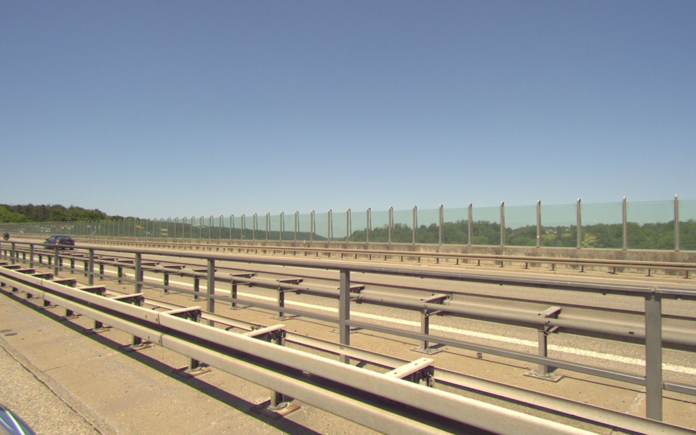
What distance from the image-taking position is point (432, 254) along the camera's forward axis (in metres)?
26.8

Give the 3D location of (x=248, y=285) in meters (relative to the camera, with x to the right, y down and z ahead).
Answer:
(-1.74, 1.16, 7.40)

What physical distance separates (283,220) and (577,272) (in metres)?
24.2

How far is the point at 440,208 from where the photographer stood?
2660 centimetres

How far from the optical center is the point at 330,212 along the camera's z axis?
33413 mm

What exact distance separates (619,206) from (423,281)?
37.4 feet

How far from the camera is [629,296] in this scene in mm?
11988

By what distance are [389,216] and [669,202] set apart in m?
15.7

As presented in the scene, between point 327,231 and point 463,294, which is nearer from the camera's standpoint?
point 463,294

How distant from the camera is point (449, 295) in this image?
11766mm

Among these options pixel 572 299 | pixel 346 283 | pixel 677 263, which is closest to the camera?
pixel 572 299

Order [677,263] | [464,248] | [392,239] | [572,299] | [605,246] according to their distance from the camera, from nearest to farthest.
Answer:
[572,299] < [677,263] < [605,246] < [464,248] < [392,239]

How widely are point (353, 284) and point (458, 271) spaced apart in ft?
33.3

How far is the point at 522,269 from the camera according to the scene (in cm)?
2256

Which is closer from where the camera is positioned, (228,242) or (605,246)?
(605,246)

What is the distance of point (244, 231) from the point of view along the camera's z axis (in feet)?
136

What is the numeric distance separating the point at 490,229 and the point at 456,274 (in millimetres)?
38989

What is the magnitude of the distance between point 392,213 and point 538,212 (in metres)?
9.97

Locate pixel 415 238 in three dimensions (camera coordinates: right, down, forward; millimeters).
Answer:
(4474, 1398, 28060)

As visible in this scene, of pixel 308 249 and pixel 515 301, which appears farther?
pixel 308 249

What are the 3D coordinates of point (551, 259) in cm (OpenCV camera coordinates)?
(1011, 204, 2082)

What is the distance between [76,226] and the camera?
76731mm

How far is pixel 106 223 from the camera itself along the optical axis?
67408 mm
